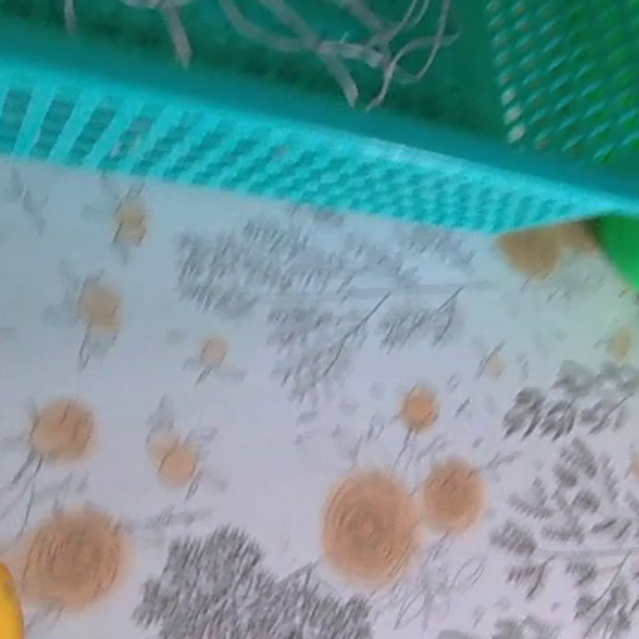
<question>Is the holey teal basket @ (571, 101) to the left or right of the floral table cloth @ (336, 491) in the image?</question>
<answer>Right</answer>
<question>in the photo, does the floral table cloth @ (336, 491) have to go down or up to get to the holey teal basket @ (571, 101)?</question>
<answer>Up</answer>
<question>Looking at this image, if the gripper moves 20 in forward, will the fingertips travel beyond the holey teal basket @ (571, 101)?</question>
<answer>Yes</answer>
